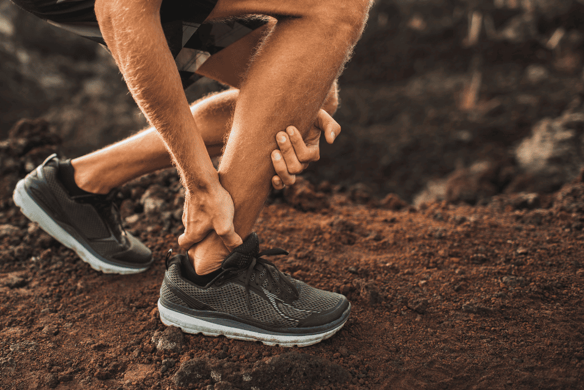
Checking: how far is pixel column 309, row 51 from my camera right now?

I'd say 78.8 centimeters.

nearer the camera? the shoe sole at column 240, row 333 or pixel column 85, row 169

The shoe sole at column 240, row 333, by the look of it.

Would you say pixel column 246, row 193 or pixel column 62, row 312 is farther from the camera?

The farther one is pixel column 62, row 312.

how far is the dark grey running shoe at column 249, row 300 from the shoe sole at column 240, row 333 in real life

It comes to 5.1 centimeters.

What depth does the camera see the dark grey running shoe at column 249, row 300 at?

It's 84.3 centimeters away.

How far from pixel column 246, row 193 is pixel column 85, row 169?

It's about 36.2 centimeters.

